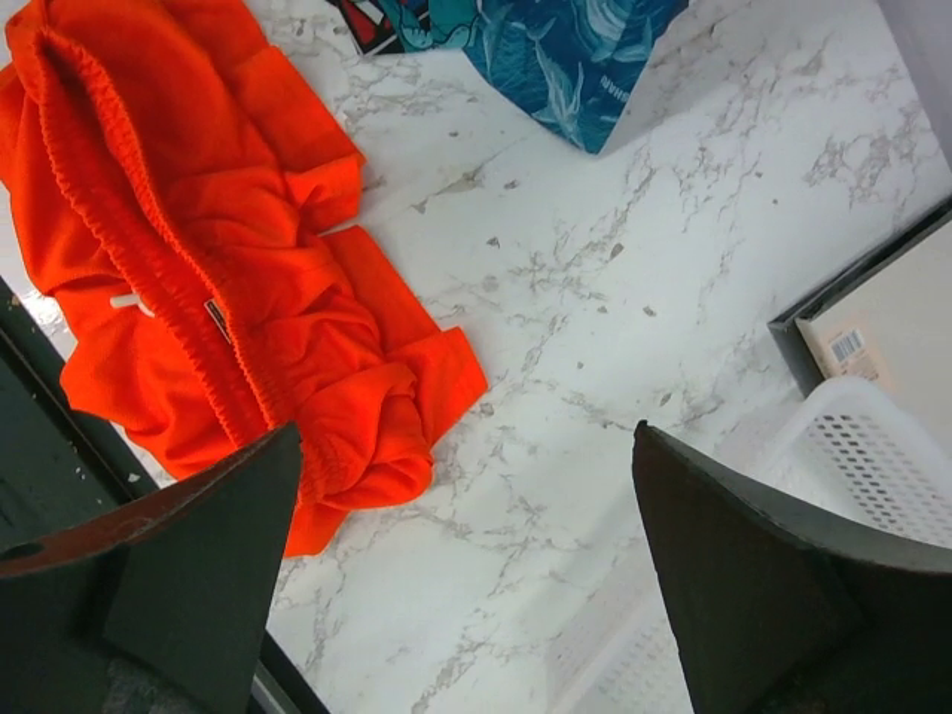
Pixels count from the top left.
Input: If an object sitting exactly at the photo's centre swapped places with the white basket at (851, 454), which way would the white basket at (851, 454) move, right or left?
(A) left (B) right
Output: (A) left
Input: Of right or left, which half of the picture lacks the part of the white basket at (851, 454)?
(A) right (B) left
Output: (B) left
